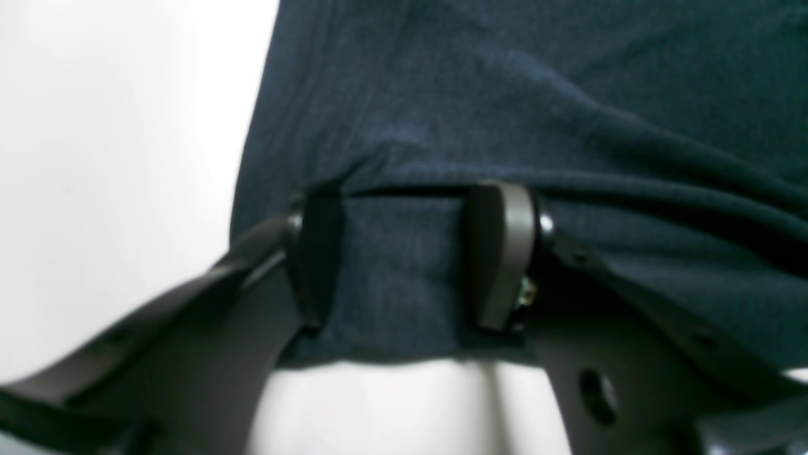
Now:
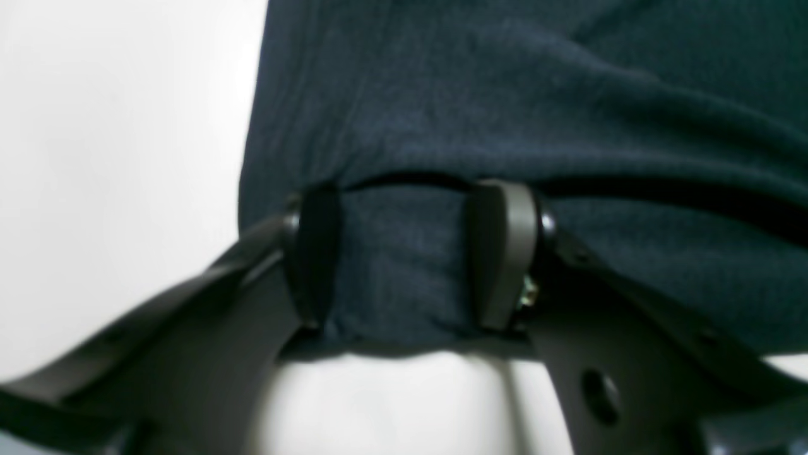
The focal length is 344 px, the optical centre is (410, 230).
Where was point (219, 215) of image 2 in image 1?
hidden
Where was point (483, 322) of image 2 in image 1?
on the gripper
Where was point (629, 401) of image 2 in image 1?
on the gripper
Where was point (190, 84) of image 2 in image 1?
[162, 172]
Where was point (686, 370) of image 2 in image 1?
on the gripper
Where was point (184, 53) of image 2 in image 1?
[156, 137]
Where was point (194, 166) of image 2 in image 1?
[161, 264]
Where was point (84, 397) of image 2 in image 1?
on the gripper
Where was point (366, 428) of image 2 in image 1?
out of view
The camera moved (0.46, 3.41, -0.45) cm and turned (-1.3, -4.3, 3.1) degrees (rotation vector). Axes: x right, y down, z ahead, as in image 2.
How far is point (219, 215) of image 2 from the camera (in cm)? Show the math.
In image 1: hidden, so can't triangulate
Depth ≈ 11.6 cm
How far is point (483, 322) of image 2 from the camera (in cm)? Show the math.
In image 1: it moves with the camera, so can't triangulate
Depth ≈ 9.2 cm
